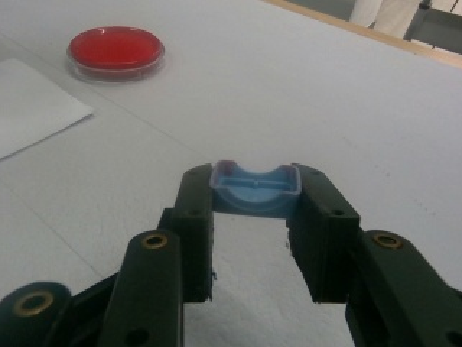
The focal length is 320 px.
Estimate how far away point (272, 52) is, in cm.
31.7
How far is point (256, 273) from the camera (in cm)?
14.8
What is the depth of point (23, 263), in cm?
14.0
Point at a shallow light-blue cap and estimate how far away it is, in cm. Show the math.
Pixel: (254, 190)
Opposite edges: (210, 186), (301, 193)
Span in pixels = √((301 − 210)² + (193 − 186)²) = 91 px
True span ≈ 2.3 cm
Distance = focal length × true span / span in pixels = 320 × 2.3 / 91 = 8.1 cm
